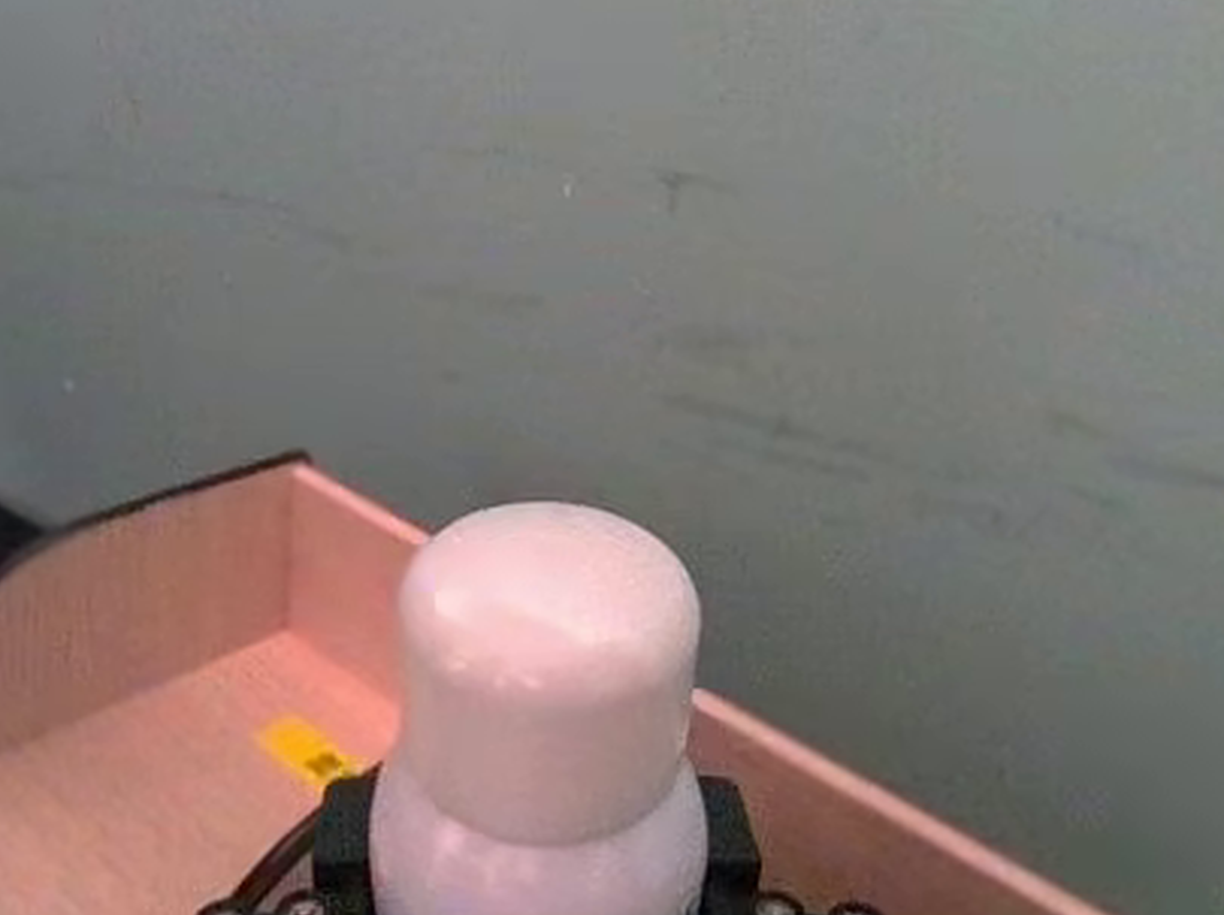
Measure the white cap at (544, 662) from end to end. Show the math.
Real size ≈ 3.7 cm
Edge pixels: (530, 840), (558, 506)
Size in pixels = √((558 − 530)² + (840 − 506)²) = 335 px
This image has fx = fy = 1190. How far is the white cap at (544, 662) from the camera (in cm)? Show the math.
Distance = focal length × real size / size in pixels = 1190 × 3.7 / 335 = 13.1 cm
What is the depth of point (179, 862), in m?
0.267
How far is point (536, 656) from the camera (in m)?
0.120
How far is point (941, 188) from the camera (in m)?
0.275
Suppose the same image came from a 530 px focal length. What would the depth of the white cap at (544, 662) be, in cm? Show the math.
Distance = focal length × real size / size in pixels = 530 × 3.7 / 335 = 5.9 cm
